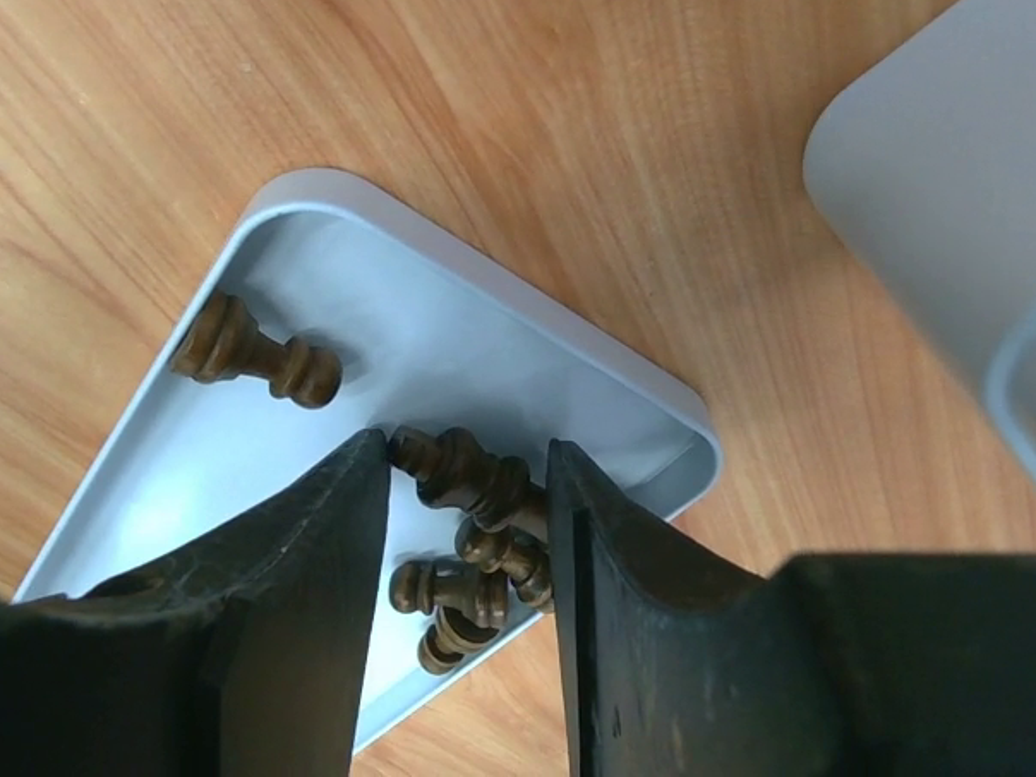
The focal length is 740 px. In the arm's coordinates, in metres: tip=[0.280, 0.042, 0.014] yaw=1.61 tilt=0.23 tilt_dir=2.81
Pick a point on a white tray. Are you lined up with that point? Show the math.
White tray: pixel (467, 355)
Going straight down, the gripper lands at: (464, 450)
Error right in the image: about 0.002 m
Error up in the image: about 0.024 m
Image right, in the arm's axes = (cos(yaw), sin(yaw)) = (cos(1.61), sin(1.61)) = (-0.039, 0.999)
Image up, in the arm's axes = (-sin(yaw), cos(yaw)) = (-0.999, -0.039)
Move = error right * image right + error up * image up = 0.002 * (-0.039, 0.999) + 0.024 * (-0.999, -0.039) = (-0.024, 0.001) m
New position = tip + move = (0.280, 0.042) + (-0.024, 0.001) = (0.256, 0.043) m
Length of the move = sqrt((-0.024)^2 + 0.001^2) = 0.024 m
Lined up (within 0.02 m)? 0.024 >= 0.02, so no
